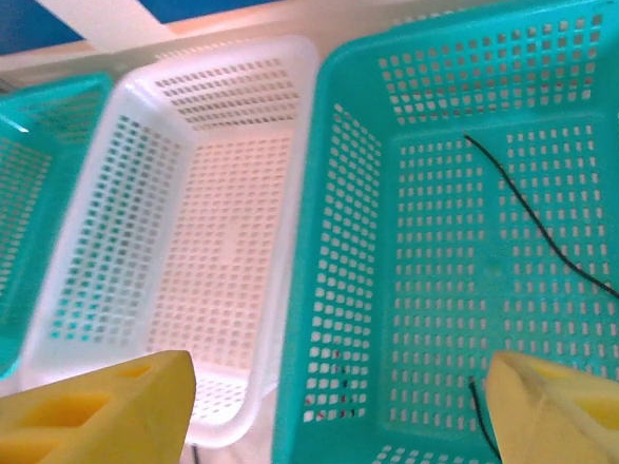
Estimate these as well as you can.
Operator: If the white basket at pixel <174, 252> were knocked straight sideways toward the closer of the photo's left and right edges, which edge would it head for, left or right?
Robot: Left.
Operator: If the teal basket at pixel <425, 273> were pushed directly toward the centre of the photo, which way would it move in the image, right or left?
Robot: Left.
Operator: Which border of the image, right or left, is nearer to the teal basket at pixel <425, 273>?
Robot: Right.
